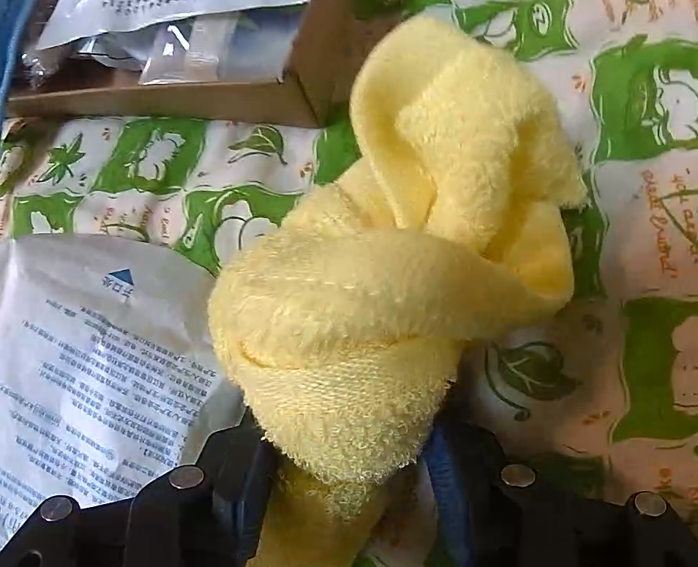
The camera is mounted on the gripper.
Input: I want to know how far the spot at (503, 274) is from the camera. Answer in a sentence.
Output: I'd estimate 3.5 inches.
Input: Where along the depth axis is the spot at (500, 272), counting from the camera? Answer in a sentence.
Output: I'd estimate 3.5 inches.
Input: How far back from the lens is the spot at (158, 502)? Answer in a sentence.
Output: The spot at (158, 502) sits about 2.6 inches away.
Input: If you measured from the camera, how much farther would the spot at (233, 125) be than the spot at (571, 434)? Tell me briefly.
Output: Roughly 2.5 inches.
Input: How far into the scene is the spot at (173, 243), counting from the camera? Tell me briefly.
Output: Depth: 5.7 inches.
